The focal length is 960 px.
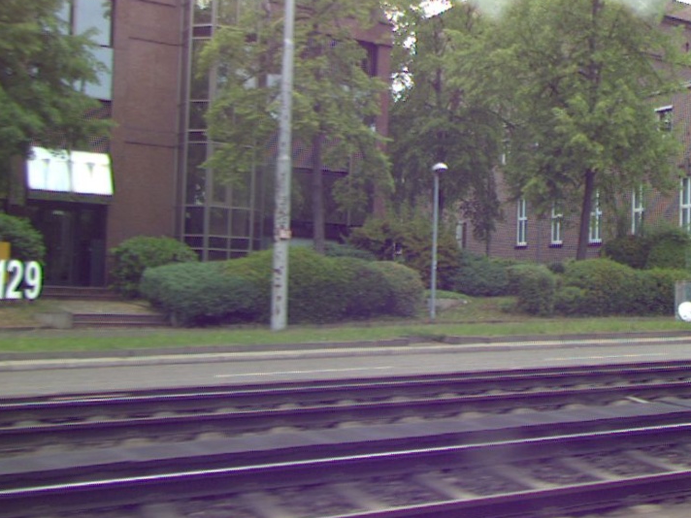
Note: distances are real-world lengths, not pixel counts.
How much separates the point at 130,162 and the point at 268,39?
786 centimetres

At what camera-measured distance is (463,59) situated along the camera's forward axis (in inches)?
1299

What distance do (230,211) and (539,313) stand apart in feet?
46.5

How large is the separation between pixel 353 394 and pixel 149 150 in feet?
72.3

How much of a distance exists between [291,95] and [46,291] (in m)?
9.27

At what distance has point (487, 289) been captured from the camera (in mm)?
29807

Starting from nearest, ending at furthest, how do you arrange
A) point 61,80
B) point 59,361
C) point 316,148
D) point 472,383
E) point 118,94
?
point 472,383
point 59,361
point 61,80
point 316,148
point 118,94

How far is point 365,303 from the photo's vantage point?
25.3 metres

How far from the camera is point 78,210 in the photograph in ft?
114

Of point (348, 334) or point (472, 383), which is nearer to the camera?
point (472, 383)

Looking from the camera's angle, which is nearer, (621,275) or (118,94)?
(621,275)

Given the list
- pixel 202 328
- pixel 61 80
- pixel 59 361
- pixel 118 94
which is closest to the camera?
pixel 59 361

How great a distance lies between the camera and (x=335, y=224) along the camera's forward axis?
34.4m

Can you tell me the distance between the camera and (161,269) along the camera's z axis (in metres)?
23.5

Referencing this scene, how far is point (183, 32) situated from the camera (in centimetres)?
3054

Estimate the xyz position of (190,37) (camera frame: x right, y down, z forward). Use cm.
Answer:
(-503, -700, 3172)

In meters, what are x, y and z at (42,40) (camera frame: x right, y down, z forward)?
(-7.15, -4.98, 23.22)

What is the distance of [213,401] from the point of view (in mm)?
9923

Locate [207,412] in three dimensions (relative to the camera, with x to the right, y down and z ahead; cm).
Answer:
(-120, 130, 849)

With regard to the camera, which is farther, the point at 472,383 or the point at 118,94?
the point at 118,94

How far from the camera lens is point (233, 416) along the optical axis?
8.53m

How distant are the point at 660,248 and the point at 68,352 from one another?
20.9m

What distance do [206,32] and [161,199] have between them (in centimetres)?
688
